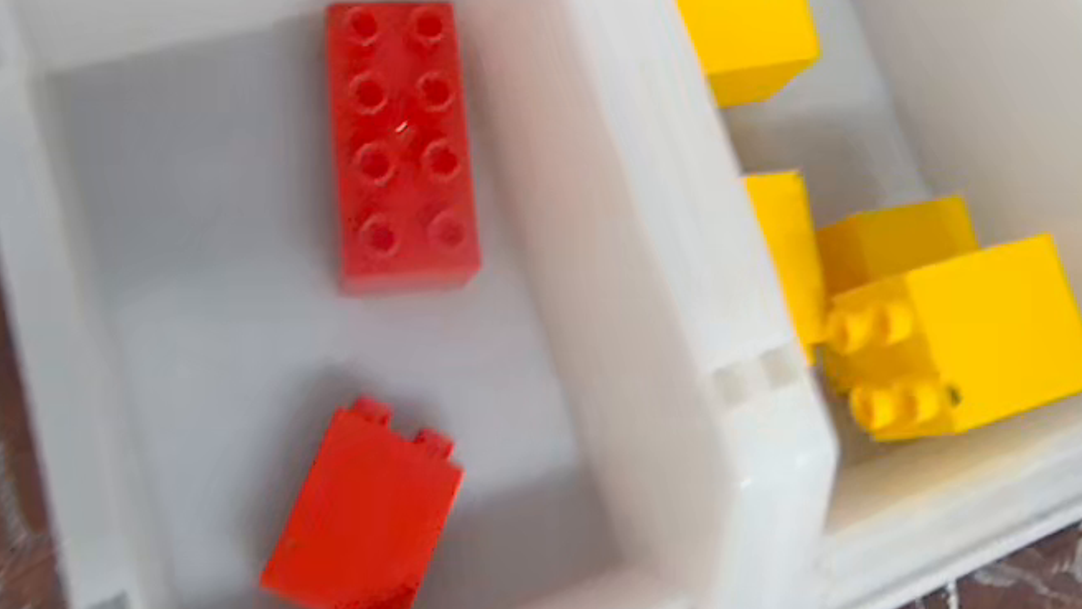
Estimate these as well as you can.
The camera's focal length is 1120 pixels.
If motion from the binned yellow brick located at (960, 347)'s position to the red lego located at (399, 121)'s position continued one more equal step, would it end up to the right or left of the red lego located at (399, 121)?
left
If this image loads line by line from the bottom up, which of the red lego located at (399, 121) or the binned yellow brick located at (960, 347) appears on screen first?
the binned yellow brick
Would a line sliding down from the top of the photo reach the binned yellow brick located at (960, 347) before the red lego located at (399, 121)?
no
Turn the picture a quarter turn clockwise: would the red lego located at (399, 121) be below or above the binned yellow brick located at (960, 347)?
above
